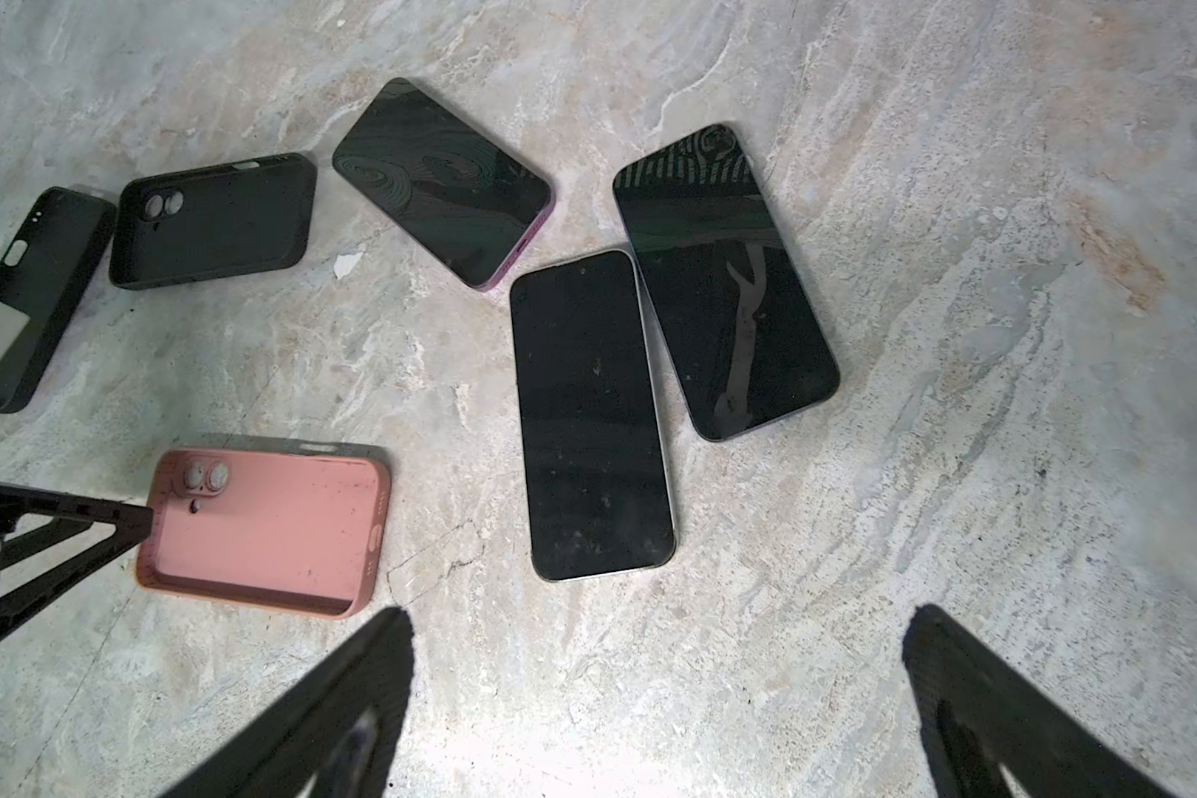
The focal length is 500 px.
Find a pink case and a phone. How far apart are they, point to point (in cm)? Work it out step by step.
Pink case: at (277, 544), depth ~ 27.2 cm
Phone: at (598, 485), depth ~ 23.7 cm
Difference in the image plane ~ 18.4 cm
Depth difference = 27.2 - 23.7 = 3.5 cm
Distance = sqrt(difference in the image plane**2 + depth difference**2) = sqrt(18.4**2 + 3.5**2) = 18.7 cm
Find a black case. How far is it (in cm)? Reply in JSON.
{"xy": [238, 230], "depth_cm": 33.0}
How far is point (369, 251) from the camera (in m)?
0.307
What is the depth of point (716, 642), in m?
0.218
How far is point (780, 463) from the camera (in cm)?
23.0
